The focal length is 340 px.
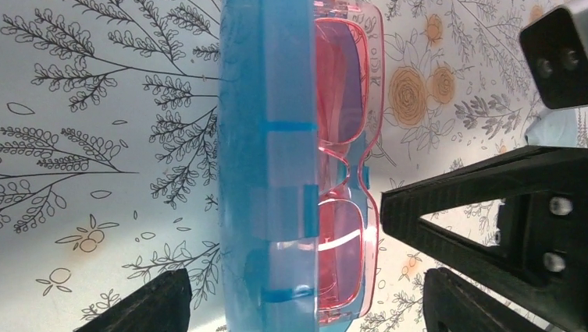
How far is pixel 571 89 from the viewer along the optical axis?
14.4 centimetres

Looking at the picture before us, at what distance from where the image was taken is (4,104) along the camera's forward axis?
10.9cm

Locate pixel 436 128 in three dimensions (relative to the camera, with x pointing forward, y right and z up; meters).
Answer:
(0.237, 0.101, 0.026)

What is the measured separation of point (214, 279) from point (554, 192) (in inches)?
5.50

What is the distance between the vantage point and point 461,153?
0.841ft

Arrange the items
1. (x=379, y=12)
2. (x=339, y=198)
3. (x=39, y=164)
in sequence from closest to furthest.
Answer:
(x=39, y=164)
(x=339, y=198)
(x=379, y=12)

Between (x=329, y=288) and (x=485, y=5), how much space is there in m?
0.262

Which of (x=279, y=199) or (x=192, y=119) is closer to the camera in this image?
(x=279, y=199)

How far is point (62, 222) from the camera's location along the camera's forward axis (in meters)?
0.119

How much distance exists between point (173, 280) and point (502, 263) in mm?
130

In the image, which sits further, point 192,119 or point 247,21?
point 192,119

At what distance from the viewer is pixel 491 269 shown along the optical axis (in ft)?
0.432

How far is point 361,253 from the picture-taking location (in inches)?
5.86

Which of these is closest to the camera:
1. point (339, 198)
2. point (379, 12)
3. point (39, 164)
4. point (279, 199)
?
point (279, 199)

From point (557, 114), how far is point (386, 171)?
0.906ft

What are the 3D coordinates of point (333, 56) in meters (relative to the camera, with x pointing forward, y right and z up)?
(0.139, 0.016, 0.045)

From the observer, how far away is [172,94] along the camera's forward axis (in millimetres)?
138

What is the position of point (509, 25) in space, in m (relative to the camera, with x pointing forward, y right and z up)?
(0.291, 0.190, 0.124)

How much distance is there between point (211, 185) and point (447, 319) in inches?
4.09

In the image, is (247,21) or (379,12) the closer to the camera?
(247,21)

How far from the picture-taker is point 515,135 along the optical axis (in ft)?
0.999

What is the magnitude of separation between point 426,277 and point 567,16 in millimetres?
124

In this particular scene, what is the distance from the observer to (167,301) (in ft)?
0.265
